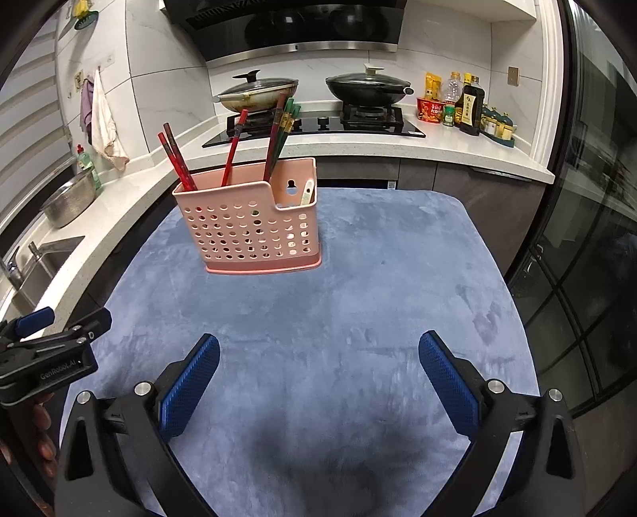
The spot at pixel 351,65 sits 33.4 inches from the camera.
Checking the spot at pixel 138,302 against the spot at pixel 383,462, the one with less depth is the spot at pixel 383,462.
The z-distance from the camera to the spot at pixel 438,123 is 34.2 inches.
The spot at pixel 362,109 appears at a camera distance of 30.7 inches.
From the spot at pixel 438,123 to the spot at pixel 352,223 it is 33.7 inches.
Measured from the camera, the closer of the spot at pixel 180,123 and the spot at pixel 352,223 is the spot at pixel 352,223.
The spot at pixel 362,109 lies at a distance from the spot at pixel 351,65 of about 13.7 inches.
